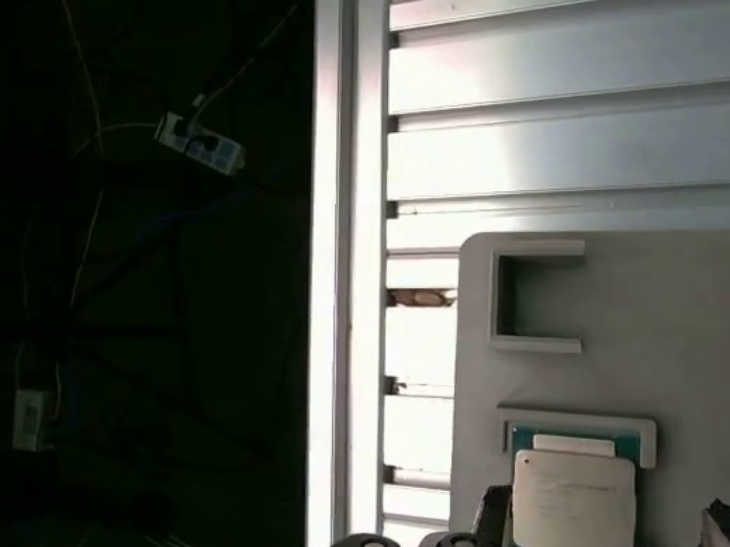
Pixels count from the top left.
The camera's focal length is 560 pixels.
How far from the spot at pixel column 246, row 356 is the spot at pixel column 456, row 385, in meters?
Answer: 0.983 meters.
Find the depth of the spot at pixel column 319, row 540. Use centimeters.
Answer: 22.9 centimeters.
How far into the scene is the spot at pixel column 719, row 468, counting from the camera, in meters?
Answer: 0.183 meters.
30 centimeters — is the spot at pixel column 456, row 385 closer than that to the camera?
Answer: Yep.
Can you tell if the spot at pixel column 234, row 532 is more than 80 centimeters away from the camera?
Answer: Yep.
